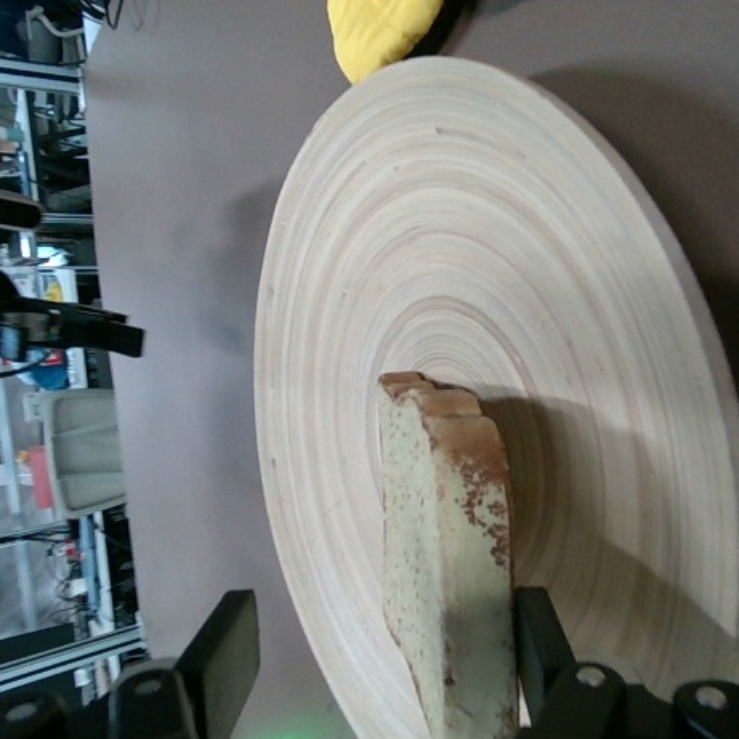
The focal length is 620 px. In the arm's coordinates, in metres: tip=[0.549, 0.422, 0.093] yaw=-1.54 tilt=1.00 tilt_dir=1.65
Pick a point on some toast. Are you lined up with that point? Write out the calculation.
Toast: pixel (446, 529)
Where the gripper would land if lowered straight down: (427, 598)
Error right in the image ≈ 0.016 m
Error up in the image ≈ 0.027 m
Image right, in the arm's axes = (cos(yaw), sin(yaw)) = (cos(-1.54), sin(-1.54)) = (0.031, -1.000)
Image up, in the arm's axes = (-sin(yaw), cos(yaw)) = (1.000, 0.031)
Move = error right × image right + error up × image up = 0.016 × (0.031, -1.000) + 0.027 × (1.000, 0.031) = (0.027, -0.015) m
New position = tip + move = (0.549, 0.422) + (0.027, -0.015) = (0.576, 0.407) m
Distance to move = √(0.027² + (-0.015)²) = 0.031 m
Lined up (within 0.02 m)? 0.031 ≥ 0.02, so no
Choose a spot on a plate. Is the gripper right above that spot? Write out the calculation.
Plate: pixel (440, 223)
Where the gripper would land if lowered straight down: (427, 598)
Error right in the image ≈ -0.072 m, ignoring height (the point only appears right of the landing spot because of the viewpoint)
Error up in the image ≈ 0.110 m
Image right, in the arm's axes = (cos(yaw), sin(yaw)) = (cos(-1.54), sin(-1.54)) = (0.031, -1.000)
Image up, in the arm's axes = (-sin(yaw), cos(yaw)) = (1.000, 0.031)
Move = error right × image right + error up × image up = -0.072 × (0.031, -1.000) + 0.110 × (1.000, 0.031) = (0.108, 0.075) m
New position = tip + move = (0.549, 0.422) + (0.108, 0.075) = (0.657, 0.497) m
Distance to move = √(0.108² + 0.075²) = 0.131 m
Lined up (within 0.02 m)? 0.131 ≥ 0.02, so no
